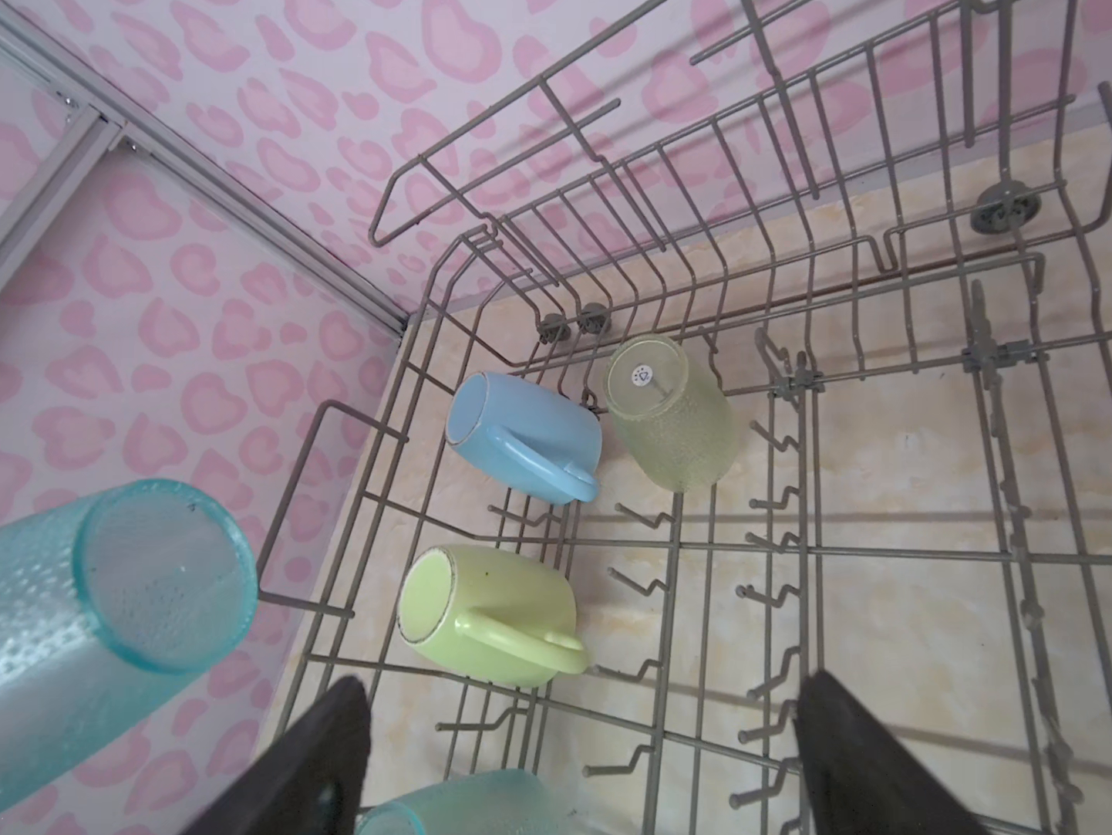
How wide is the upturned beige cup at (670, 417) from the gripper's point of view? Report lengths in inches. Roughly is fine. Probably around 3 inches.
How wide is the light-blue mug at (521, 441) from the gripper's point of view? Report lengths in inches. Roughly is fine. Probably around 3 inches.
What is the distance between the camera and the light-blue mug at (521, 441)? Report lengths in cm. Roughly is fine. 37 centimeters.
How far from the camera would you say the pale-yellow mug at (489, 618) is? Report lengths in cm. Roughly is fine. That's 31 centimeters.
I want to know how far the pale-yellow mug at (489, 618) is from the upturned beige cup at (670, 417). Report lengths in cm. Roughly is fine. Best guess: 16 centimeters.
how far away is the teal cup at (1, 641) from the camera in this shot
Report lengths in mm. Approximately 127 millimeters.
